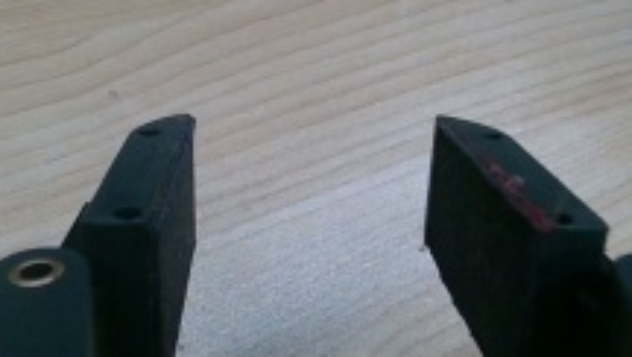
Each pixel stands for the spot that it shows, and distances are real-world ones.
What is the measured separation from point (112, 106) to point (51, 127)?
0.016 meters

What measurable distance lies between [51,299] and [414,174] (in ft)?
0.363

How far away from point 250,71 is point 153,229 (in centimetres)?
11.1

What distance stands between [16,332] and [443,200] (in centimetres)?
6.4

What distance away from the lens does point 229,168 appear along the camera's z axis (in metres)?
0.153

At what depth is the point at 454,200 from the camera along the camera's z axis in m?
0.095

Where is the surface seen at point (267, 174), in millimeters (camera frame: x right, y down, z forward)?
(-12, -1, 154)

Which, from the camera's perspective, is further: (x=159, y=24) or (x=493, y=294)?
(x=159, y=24)

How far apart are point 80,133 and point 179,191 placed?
0.268ft

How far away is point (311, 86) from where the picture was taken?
17.3cm

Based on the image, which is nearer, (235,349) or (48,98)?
(235,349)

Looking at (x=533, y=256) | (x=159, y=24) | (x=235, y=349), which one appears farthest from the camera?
(x=159, y=24)

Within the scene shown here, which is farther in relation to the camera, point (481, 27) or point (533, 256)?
point (481, 27)

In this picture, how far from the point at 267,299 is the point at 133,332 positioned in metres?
0.061

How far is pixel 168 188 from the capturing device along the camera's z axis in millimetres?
79

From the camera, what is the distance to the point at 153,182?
0.078m

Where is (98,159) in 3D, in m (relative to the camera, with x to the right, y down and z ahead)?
(-0.053, -0.005, 0.150)

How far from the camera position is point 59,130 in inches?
6.04

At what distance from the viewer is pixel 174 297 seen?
8.2 cm

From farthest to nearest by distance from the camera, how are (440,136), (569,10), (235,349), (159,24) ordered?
(569,10) → (159,24) → (235,349) → (440,136)

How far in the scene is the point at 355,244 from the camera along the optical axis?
145mm

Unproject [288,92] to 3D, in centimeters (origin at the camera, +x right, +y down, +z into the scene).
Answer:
(-0.8, -2.3, 17.1)

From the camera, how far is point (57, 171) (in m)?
0.146
